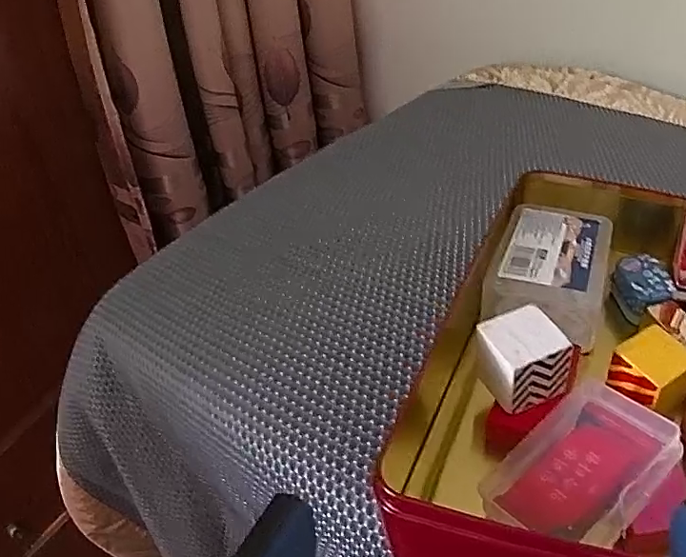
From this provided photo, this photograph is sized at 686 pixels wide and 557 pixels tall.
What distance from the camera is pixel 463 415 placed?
0.801 feet

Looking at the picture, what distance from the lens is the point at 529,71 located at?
0.64 meters

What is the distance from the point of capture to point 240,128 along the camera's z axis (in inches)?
31.61

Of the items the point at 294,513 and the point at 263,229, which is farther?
the point at 263,229

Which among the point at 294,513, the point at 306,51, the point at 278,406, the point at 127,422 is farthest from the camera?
the point at 306,51

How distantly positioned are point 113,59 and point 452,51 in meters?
0.46

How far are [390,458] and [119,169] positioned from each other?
64.1 centimetres

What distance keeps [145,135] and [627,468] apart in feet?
2.23

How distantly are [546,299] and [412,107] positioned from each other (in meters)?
0.39

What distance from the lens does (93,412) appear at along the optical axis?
16.06 inches

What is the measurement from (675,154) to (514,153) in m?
0.15

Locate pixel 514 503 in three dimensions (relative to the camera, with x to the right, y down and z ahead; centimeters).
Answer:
(6.2, 8.5, 20.1)

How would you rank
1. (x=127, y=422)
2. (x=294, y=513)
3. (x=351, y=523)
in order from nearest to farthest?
(x=294, y=513) < (x=351, y=523) < (x=127, y=422)

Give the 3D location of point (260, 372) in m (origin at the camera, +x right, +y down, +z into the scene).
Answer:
(-0.045, 0.049, 0.311)

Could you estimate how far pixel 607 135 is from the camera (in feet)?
1.64

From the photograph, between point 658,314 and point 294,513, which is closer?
point 294,513

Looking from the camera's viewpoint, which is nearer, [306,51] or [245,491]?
[245,491]

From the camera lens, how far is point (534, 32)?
2.217 ft

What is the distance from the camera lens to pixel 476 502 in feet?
0.71

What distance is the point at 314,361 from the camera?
0.31 m

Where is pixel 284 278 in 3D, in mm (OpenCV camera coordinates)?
(-38, 0, 376)

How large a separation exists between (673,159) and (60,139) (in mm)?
760

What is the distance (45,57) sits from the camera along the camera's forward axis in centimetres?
68.8
